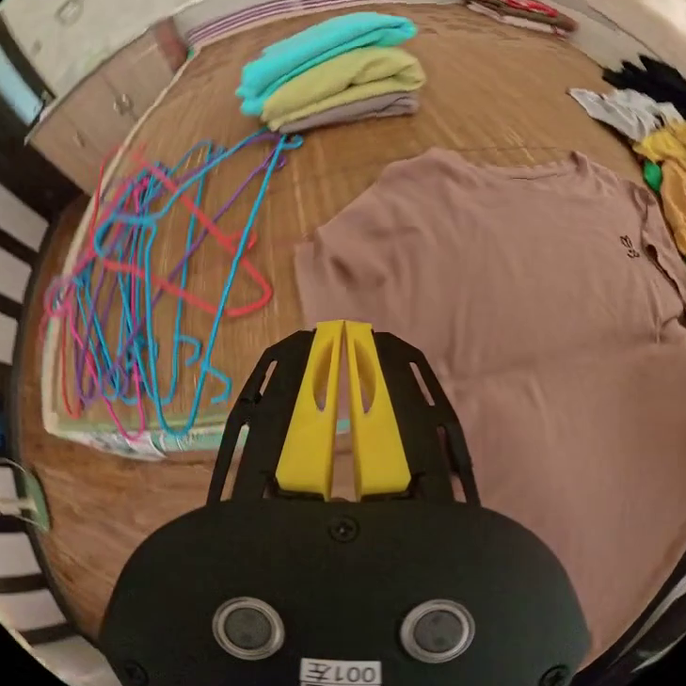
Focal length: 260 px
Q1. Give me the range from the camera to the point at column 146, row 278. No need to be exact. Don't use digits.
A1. twenty-three centimetres

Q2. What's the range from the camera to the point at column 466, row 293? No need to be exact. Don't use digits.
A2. twenty-one centimetres

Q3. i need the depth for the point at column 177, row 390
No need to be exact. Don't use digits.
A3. twenty-three centimetres

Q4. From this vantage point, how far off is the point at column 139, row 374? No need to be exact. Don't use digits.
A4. twenty-four centimetres

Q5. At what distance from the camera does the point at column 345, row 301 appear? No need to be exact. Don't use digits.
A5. twenty-three centimetres

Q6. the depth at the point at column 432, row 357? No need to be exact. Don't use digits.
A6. twenty centimetres

